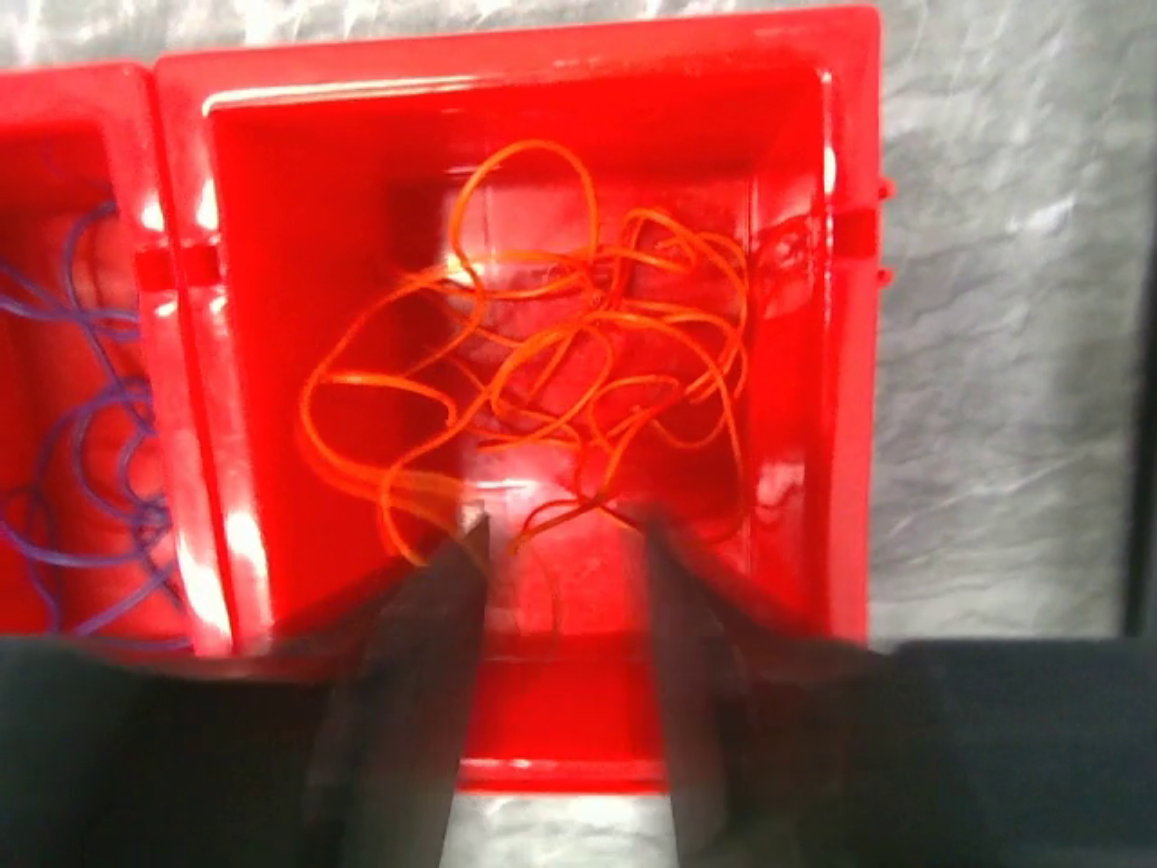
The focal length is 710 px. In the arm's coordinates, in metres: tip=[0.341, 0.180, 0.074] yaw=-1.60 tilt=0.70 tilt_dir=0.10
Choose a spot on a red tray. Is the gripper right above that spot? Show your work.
Red tray: at (315, 161)
Where the gripper would land: (599, 459)
Error right in the image ~ -0.053 m
Error up in the image ~ 0.073 m
Image right, in the arm's axes = (cos(yaw), sin(yaw)) = (cos(-1.60), sin(-1.60)) = (-0.029, -1.000)
Image up, in the arm's axes = (-sin(yaw), cos(yaw)) = (1.000, -0.029)
Move = error right * image right + error up * image up = -0.053 * (-0.029, -1.000) + 0.073 * (1.000, -0.029) = (0.075, 0.051) m
Target = tip + move = (0.341, 0.180) + (0.075, 0.051) = (0.416, 0.231) m
Length of the move = sqrt(0.075**2 + 0.051**2) = 0.091 m
Lined up (within 0.02 m)? 0.091 >= 0.02, so no
